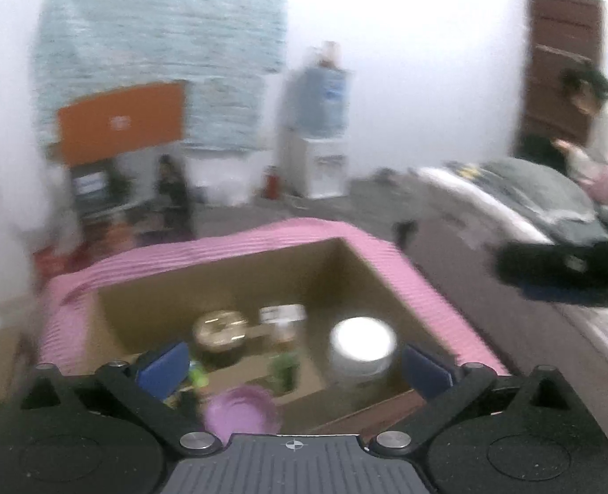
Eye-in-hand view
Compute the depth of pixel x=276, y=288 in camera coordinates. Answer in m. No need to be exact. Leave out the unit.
0.39
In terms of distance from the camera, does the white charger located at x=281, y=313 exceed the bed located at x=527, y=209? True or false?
False.
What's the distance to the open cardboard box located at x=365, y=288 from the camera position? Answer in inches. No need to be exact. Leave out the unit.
14
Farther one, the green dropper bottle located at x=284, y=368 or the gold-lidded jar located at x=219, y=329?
gold-lidded jar
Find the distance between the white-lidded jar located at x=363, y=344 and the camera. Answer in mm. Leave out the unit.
257
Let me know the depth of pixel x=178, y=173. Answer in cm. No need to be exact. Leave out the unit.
107
